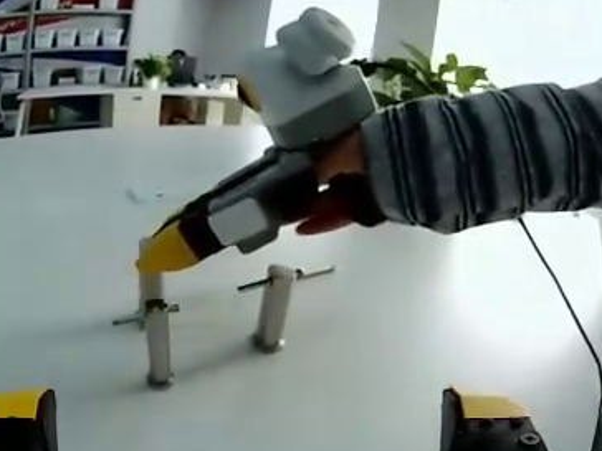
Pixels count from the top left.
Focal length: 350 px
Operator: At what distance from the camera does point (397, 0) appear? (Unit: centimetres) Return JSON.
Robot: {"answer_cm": 253.7}
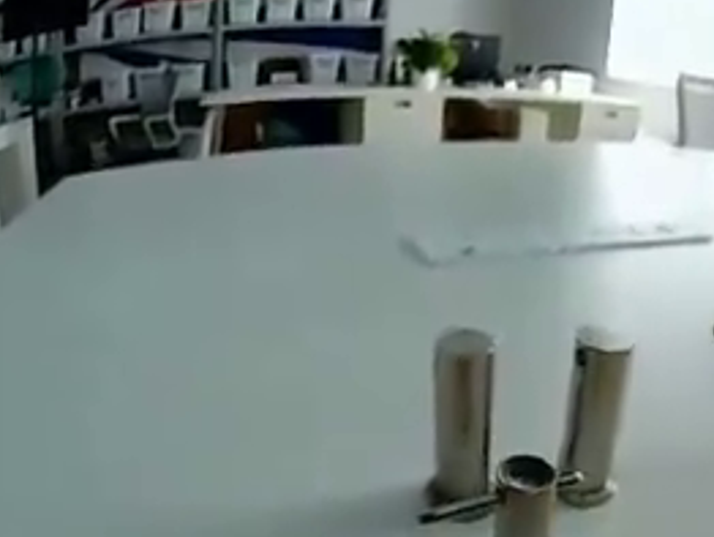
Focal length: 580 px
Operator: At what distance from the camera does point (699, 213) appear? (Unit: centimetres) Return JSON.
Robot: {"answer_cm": 58.0}
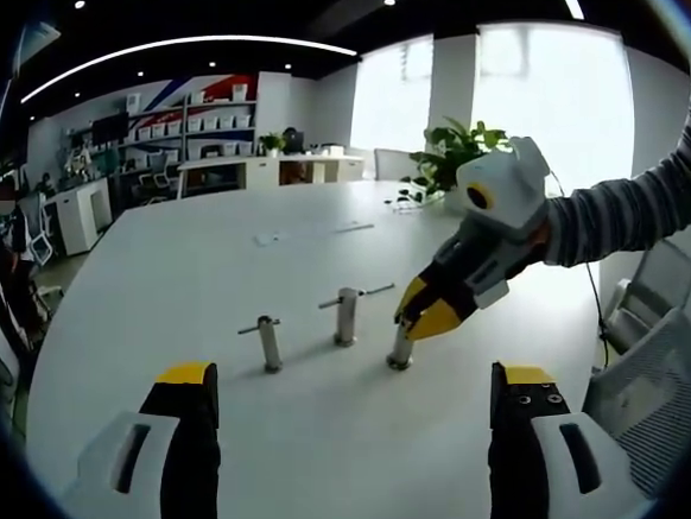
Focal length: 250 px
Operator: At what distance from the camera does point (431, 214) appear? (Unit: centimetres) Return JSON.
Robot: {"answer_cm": 80.5}
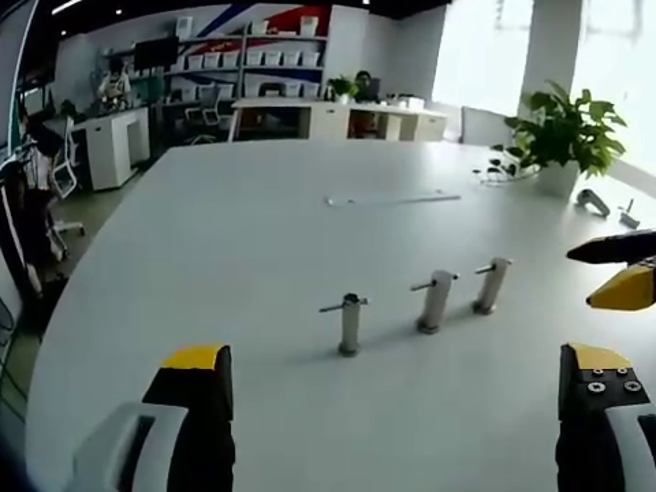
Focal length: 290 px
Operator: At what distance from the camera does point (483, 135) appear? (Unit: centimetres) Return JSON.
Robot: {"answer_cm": 150.5}
